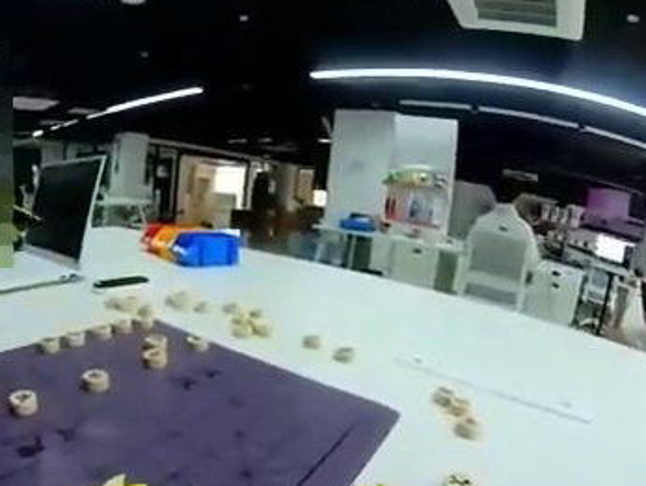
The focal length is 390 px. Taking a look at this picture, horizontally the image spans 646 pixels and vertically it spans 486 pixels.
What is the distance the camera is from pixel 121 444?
0.241 metres

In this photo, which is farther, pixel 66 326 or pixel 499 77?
pixel 499 77

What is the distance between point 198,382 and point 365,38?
3551 millimetres

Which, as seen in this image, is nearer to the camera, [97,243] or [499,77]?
[97,243]

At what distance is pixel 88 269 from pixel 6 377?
562mm

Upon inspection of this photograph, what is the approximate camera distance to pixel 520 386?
1.572ft

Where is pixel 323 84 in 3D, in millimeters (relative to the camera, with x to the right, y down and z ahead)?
(68, -2062, 4823)

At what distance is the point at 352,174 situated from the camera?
5.256m

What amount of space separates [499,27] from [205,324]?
2.861 meters

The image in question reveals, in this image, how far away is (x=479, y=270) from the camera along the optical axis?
2647mm

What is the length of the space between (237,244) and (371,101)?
15.617ft

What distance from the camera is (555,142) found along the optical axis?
16.280 ft

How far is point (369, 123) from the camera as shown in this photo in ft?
17.105

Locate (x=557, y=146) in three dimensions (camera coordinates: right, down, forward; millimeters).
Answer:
(3506, -1547, 4952)

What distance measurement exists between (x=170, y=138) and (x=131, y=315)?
17.125 ft

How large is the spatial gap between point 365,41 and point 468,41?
0.942 m

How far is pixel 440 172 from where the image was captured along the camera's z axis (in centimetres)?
403.4

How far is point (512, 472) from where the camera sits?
28.0cm

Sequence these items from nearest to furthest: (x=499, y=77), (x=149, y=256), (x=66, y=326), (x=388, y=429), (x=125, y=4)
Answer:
(x=388, y=429), (x=66, y=326), (x=149, y=256), (x=125, y=4), (x=499, y=77)

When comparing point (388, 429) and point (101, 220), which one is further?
point (101, 220)

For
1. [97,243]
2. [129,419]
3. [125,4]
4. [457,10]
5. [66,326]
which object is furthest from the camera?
[125,4]

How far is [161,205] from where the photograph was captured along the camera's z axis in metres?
5.139

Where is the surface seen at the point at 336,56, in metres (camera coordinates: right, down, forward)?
(0.204, -1.933, 3.750)
